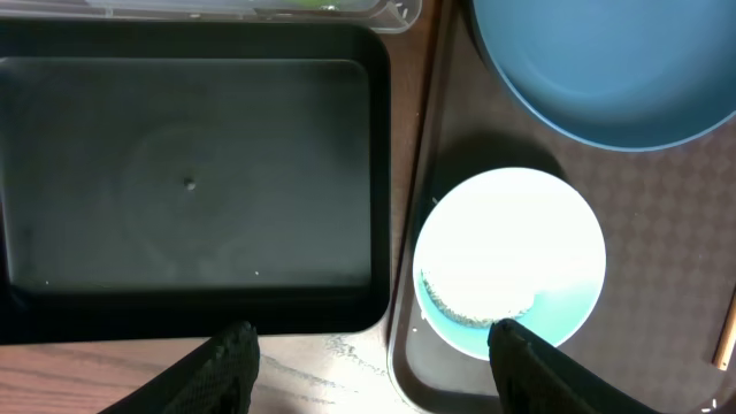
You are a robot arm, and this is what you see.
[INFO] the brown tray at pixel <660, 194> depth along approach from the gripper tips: 18.4 centimetres
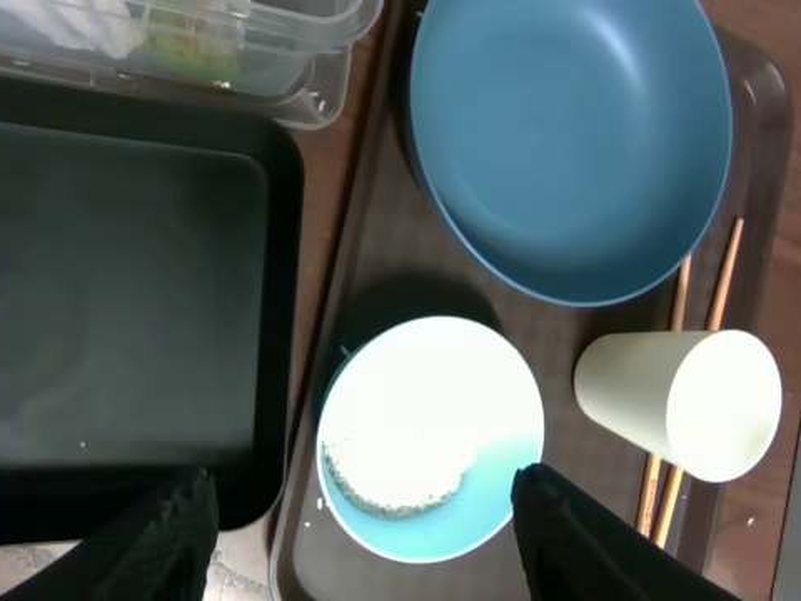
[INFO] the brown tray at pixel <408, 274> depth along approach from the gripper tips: 21.1 centimetres
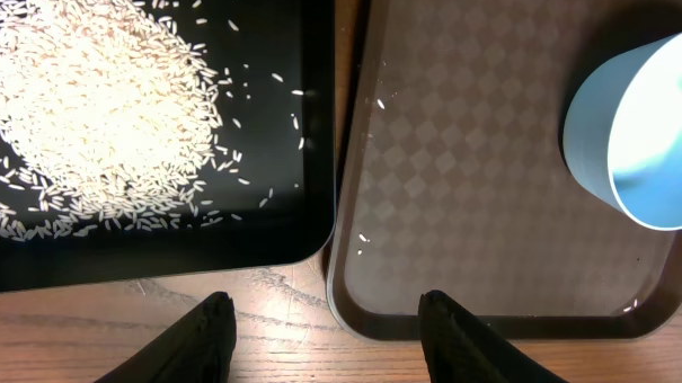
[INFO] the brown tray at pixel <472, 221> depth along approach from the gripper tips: 14.4 centimetres
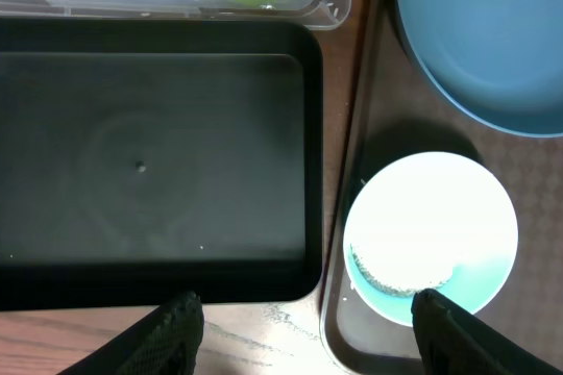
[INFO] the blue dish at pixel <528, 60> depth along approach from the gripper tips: 21.2 centimetres
